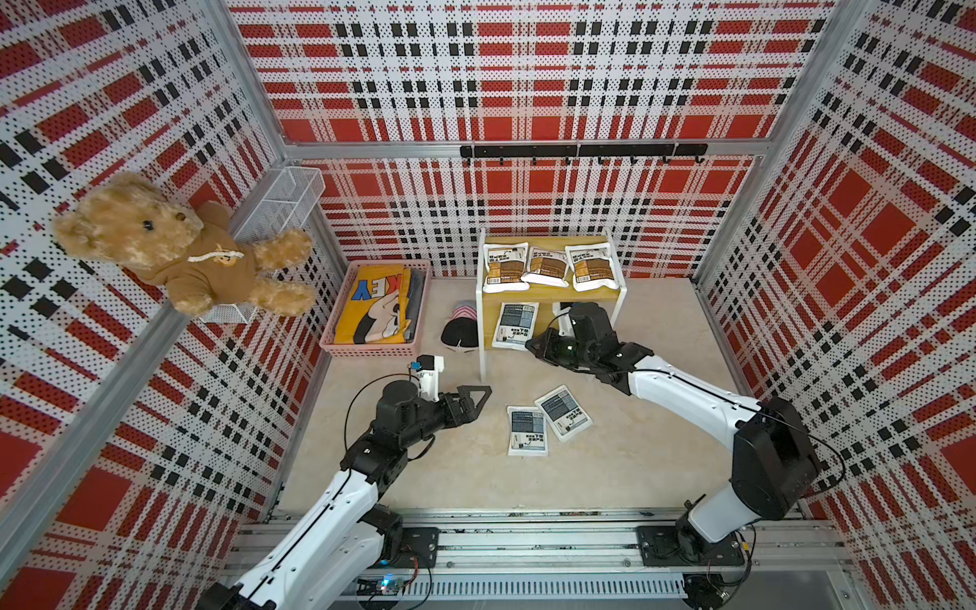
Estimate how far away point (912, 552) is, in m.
0.625
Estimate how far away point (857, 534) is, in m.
0.724
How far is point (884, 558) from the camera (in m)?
0.674
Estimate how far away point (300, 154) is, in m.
0.908
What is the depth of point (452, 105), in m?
0.854
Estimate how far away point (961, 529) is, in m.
0.557
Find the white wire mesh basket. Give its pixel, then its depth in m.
(284, 194), 0.915 m
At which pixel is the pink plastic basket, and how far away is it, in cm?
(327, 341), 101.5 cm
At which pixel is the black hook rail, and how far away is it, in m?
(502, 153), 0.905 m
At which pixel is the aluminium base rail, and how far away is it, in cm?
(625, 561), 73.8 cm
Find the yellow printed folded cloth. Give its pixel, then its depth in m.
(376, 308), 1.061 m
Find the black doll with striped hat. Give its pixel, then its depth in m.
(460, 333), 0.989 m
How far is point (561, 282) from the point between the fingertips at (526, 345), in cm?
17.8
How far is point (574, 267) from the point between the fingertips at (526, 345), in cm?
20.6
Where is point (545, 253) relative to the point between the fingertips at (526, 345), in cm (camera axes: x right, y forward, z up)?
3.7, -5.1, 20.0
